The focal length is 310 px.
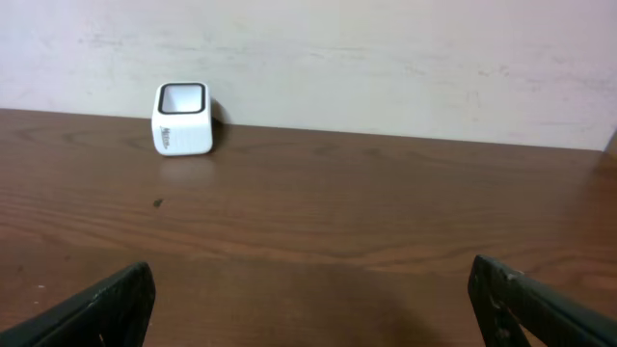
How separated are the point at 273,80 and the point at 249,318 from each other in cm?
42.4

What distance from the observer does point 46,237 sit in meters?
0.332

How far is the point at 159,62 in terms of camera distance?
1.873 ft

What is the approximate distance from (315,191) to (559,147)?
1.659 feet

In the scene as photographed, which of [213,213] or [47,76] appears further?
[47,76]

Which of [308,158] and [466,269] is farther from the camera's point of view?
[308,158]

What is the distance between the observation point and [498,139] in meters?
0.596

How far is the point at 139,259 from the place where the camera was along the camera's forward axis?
0.312 metres

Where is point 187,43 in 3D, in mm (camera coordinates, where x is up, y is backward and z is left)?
(227, -550, 209)

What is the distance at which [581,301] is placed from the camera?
29.2cm

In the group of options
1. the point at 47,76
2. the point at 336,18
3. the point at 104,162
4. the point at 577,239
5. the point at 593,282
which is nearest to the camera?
the point at 593,282

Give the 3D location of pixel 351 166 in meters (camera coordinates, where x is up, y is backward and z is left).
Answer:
(0.009, -0.496, -0.072)

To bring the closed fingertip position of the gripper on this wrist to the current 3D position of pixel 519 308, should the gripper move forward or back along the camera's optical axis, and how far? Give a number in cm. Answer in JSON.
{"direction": "back", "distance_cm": 2.5}

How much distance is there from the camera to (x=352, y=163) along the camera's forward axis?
19.78 inches

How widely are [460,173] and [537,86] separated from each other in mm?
225

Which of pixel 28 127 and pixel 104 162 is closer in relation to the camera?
pixel 104 162

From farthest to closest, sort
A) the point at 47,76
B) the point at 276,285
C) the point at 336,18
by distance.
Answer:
1. the point at 47,76
2. the point at 336,18
3. the point at 276,285

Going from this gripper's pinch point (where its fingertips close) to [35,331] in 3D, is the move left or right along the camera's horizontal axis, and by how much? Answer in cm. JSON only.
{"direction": "left", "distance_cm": 5.2}

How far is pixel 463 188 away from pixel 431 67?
22.1 centimetres

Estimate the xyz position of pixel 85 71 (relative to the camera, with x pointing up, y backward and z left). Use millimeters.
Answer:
(191, -590, 420)

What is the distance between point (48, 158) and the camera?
0.476 m

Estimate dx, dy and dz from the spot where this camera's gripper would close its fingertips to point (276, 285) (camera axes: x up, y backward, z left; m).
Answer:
(-0.071, -0.197, 0.027)

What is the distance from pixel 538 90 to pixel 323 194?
43.8 cm

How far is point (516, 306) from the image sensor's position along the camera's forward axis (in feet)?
0.233

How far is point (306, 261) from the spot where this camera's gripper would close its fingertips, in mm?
232

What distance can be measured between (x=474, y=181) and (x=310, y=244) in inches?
11.44

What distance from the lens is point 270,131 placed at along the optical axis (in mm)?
598
